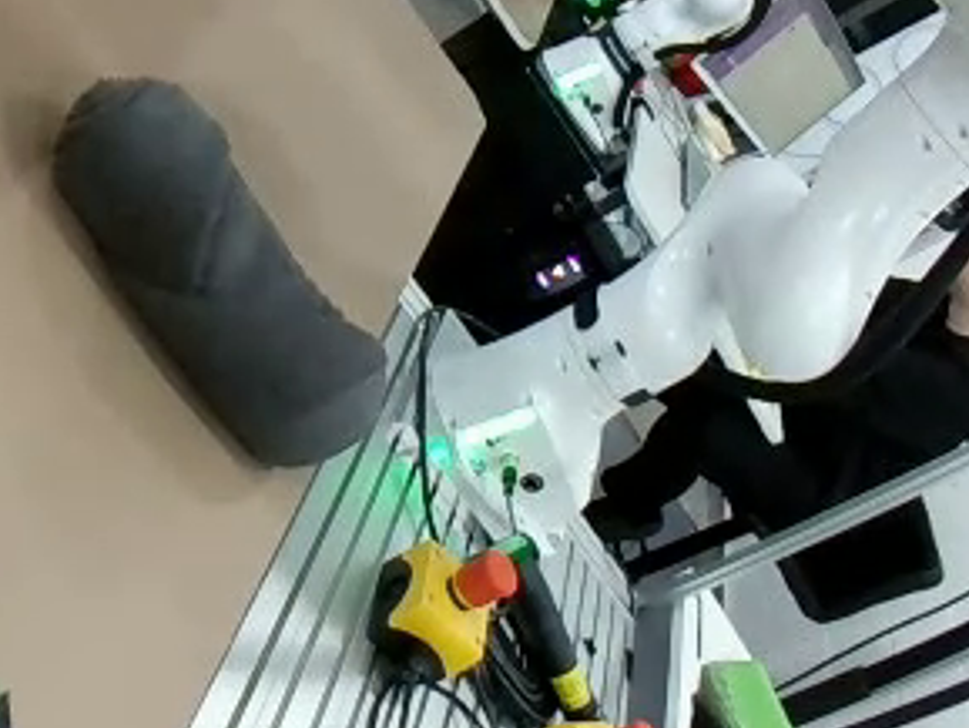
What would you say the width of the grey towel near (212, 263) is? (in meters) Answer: 0.078 meters.
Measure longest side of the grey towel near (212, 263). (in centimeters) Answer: 20.8 centimeters.
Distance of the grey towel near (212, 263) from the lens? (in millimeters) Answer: 555 millimeters.
